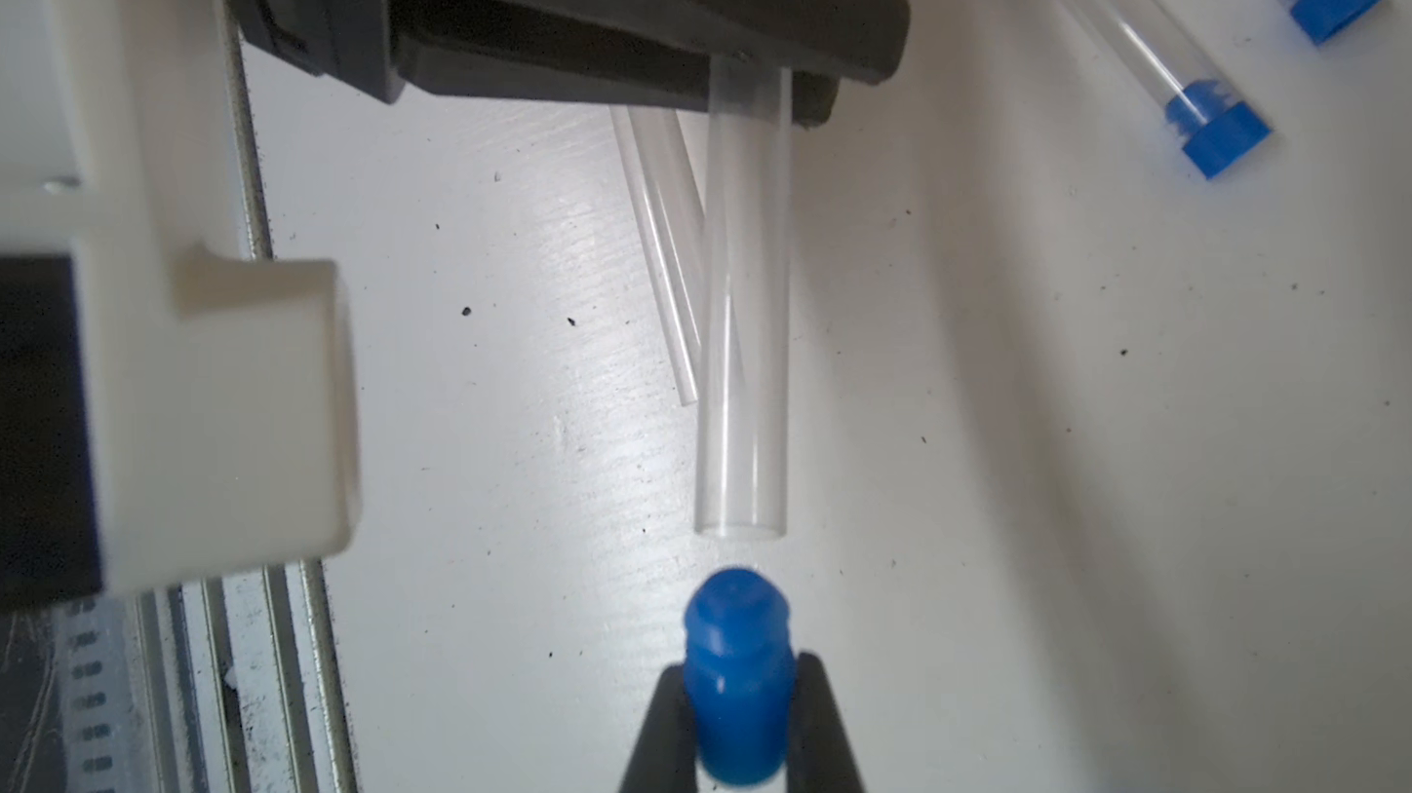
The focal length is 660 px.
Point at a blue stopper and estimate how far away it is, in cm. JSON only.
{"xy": [742, 665], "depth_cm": 8.3}
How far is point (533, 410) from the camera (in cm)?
21.3
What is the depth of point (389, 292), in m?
0.230
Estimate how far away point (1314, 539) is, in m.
0.159
